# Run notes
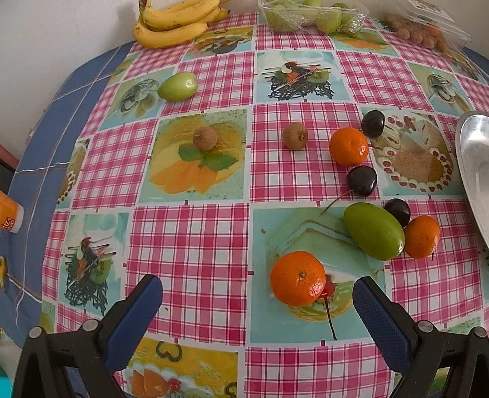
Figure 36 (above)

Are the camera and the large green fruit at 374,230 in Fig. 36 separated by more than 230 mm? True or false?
false

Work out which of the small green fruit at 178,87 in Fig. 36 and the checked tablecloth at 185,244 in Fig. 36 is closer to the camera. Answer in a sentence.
Weighing the small green fruit at 178,87 in Fig. 36 against the checked tablecloth at 185,244 in Fig. 36 for camera distance, the nearer is the checked tablecloth.

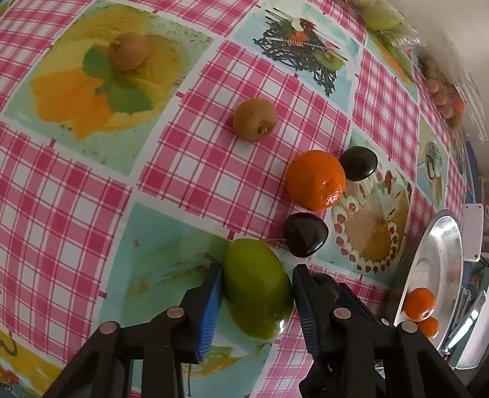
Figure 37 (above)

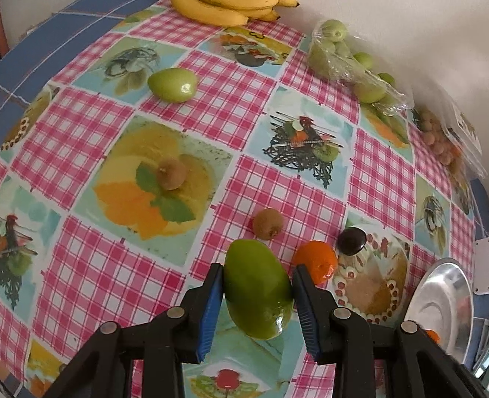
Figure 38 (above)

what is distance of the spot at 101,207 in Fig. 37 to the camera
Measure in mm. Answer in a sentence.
In camera coordinates, the spot at 101,207 in Fig. 37 has a depth of 105 mm.

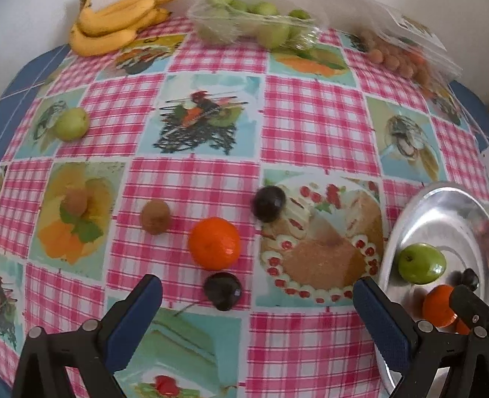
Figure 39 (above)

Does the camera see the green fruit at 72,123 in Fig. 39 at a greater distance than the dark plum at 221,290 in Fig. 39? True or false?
true

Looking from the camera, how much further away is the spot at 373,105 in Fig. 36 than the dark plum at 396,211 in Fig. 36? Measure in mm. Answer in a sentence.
The spot at 373,105 in Fig. 36 is more remote from the camera than the dark plum at 396,211 in Fig. 36 by 69 mm.

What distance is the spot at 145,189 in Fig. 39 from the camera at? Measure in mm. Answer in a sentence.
Relative to the camera, the spot at 145,189 in Fig. 39 sits at a depth of 191 mm.

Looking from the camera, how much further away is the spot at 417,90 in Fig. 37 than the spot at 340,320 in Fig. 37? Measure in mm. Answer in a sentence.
The front-to-back separation from the spot at 340,320 in Fig. 37 back to the spot at 417,90 in Fig. 37 is 169 mm.

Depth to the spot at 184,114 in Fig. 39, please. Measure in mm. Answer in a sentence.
Relative to the camera, the spot at 184,114 in Fig. 39 sits at a depth of 222 mm.

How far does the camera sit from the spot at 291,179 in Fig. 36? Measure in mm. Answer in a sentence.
The camera sees the spot at 291,179 in Fig. 36 at a depth of 207 mm.

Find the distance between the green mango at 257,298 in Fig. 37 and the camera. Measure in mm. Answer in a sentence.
The distance from the camera to the green mango at 257,298 in Fig. 37 is 101 mm.

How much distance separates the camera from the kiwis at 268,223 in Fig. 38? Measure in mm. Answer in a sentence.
The picture puts the kiwis at 268,223 in Fig. 38 at a depth of 178 mm.

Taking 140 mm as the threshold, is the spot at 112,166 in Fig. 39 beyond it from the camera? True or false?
true

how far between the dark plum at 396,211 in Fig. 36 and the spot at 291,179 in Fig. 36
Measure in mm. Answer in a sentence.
A straight line from the dark plum at 396,211 in Fig. 36 to the spot at 291,179 in Fig. 36 would be 99 mm long.

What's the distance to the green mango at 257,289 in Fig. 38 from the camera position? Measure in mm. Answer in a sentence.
The camera's distance to the green mango at 257,289 in Fig. 38 comes out to 102 mm.

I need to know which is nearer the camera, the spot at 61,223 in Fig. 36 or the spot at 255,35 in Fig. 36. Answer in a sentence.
Between the spot at 61,223 in Fig. 36 and the spot at 255,35 in Fig. 36, the one more in the foreground is the spot at 61,223 in Fig. 36.

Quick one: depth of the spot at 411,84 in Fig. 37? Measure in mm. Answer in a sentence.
Relative to the camera, the spot at 411,84 in Fig. 37 sits at a depth of 232 mm.

